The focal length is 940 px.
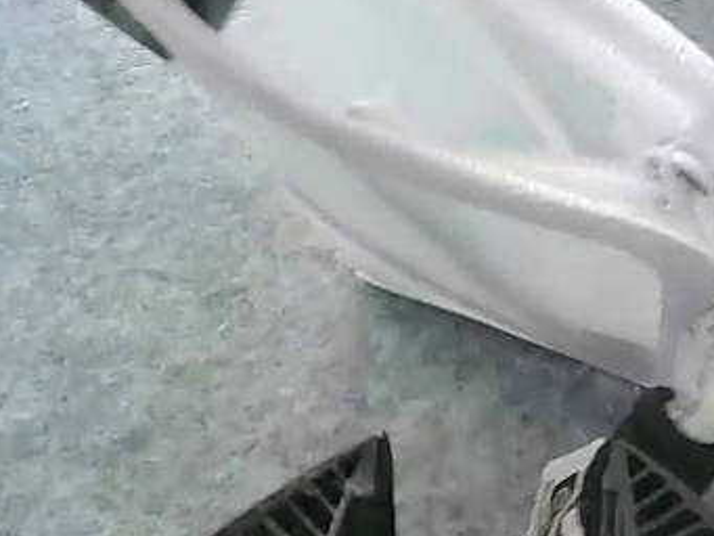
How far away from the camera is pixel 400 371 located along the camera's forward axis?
0.947 ft

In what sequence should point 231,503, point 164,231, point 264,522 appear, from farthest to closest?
1. point 164,231
2. point 231,503
3. point 264,522

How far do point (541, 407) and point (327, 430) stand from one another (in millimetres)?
63

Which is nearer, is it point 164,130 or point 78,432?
point 78,432

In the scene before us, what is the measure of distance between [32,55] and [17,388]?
183mm

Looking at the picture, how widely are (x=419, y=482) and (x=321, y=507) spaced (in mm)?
150

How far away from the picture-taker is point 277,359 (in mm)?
296

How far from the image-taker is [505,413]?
27.5 centimetres

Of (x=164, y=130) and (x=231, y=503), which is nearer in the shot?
(x=231, y=503)

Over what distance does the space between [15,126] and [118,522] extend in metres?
0.188

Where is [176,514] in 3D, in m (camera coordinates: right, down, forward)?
(-0.048, 0.066, 0.260)

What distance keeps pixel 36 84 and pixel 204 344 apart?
0.165 m

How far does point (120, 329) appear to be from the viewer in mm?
308

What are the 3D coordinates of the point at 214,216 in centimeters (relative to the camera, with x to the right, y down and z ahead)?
(-5.0, -1.8, 34.4)

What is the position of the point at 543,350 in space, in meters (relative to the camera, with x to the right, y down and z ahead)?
(0.058, 0.026, 0.290)

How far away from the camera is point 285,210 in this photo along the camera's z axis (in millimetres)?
345

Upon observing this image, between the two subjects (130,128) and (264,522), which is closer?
(264,522)

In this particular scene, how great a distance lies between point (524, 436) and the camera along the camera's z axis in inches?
10.57

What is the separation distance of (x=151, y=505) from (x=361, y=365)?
0.072 metres

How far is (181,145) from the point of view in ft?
1.231

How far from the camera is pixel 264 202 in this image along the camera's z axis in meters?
0.349

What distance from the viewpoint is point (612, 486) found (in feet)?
0.385

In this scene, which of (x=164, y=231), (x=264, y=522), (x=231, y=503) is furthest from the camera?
(x=164, y=231)
